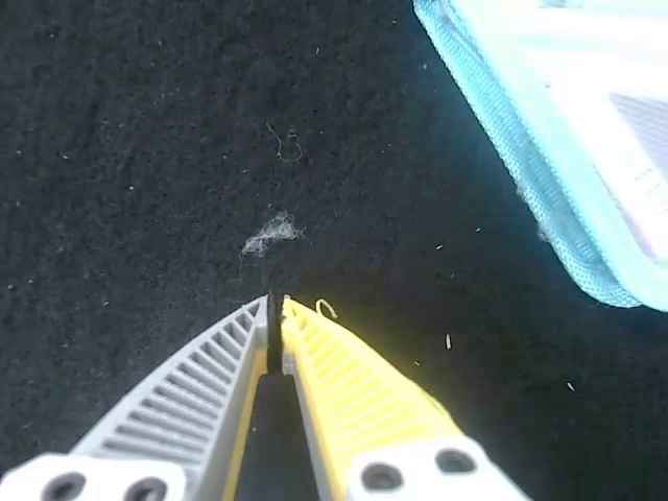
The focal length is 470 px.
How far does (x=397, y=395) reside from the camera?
0.098m

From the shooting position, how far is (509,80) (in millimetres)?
156

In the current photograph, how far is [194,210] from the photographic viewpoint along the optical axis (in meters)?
0.181

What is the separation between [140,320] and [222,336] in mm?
66

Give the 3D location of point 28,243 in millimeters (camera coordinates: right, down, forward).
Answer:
(-108, 0, 176)

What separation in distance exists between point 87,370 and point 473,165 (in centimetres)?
16.4

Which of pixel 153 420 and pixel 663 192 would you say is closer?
pixel 153 420

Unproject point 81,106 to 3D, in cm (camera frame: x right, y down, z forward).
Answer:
(-9.3, -5.3, 18.4)

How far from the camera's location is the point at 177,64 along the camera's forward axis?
0.616 ft

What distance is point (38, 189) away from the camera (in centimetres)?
17.8

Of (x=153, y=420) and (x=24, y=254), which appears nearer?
(x=153, y=420)

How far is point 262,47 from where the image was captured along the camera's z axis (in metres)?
0.190

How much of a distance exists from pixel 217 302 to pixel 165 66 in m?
0.095

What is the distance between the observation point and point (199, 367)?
4.24 inches

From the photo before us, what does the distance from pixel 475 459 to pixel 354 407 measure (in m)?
0.026

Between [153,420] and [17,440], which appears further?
[17,440]

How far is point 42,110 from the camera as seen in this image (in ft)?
0.601

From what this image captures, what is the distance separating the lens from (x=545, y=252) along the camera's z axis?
185 mm

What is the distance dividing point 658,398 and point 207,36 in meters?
0.224

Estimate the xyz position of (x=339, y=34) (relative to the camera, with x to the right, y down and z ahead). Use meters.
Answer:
(0.007, -0.084, 0.192)

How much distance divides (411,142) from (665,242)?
0.315 feet
